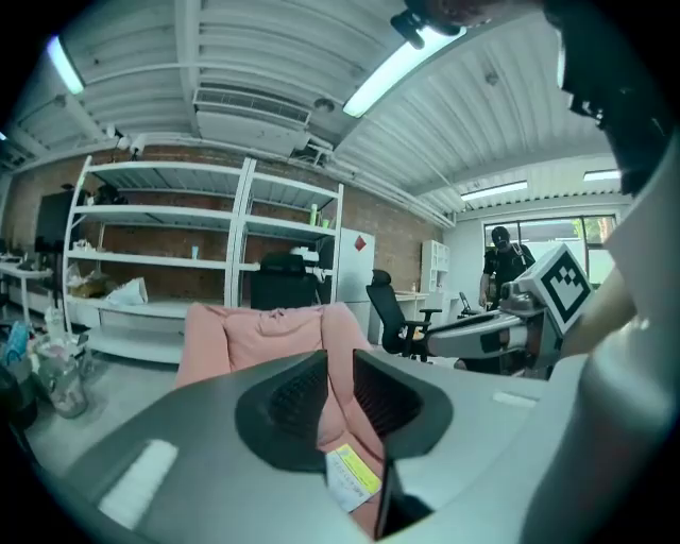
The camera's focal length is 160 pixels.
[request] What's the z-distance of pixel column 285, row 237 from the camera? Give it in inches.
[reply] 80.0
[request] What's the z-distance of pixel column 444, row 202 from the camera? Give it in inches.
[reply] 133.4
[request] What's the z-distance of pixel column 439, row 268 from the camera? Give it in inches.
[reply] 139.6
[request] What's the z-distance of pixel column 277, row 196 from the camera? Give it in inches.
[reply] 68.0
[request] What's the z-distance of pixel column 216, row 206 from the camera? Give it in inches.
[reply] 63.1
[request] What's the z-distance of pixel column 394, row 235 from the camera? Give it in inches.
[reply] 123.3
